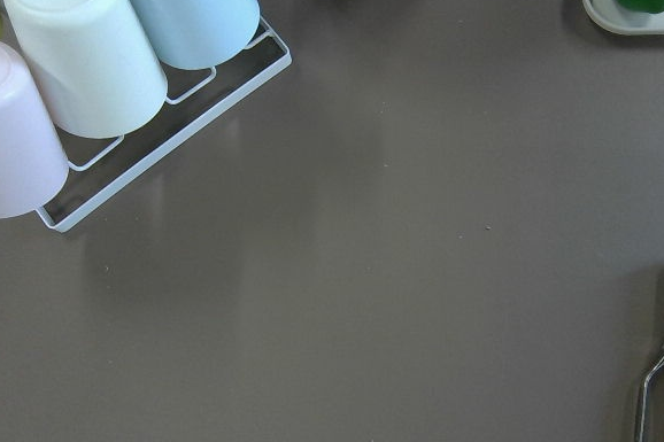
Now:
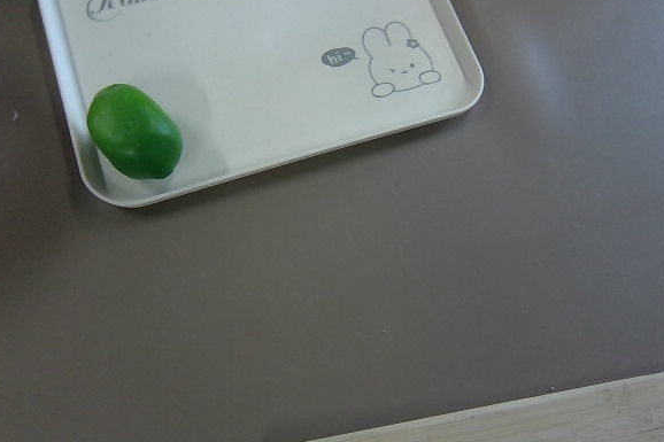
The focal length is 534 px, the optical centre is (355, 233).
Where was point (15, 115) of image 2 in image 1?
out of view
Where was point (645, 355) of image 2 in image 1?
out of view
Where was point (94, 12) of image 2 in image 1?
out of view
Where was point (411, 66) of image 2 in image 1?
out of view
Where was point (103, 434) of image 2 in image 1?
[559, 200]
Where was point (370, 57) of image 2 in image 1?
out of view
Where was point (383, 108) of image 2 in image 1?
out of view
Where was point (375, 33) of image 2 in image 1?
out of view
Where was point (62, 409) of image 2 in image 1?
[530, 172]
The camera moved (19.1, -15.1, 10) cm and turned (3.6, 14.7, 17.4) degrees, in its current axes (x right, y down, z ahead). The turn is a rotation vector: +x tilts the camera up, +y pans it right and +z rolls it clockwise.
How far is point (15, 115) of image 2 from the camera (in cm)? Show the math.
Match in image 1: out of view, so can't triangulate
Depth ~ 37.9 cm
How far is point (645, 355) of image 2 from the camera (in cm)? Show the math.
Match in image 1: out of view, so can't triangulate
Depth ~ 39.0 cm
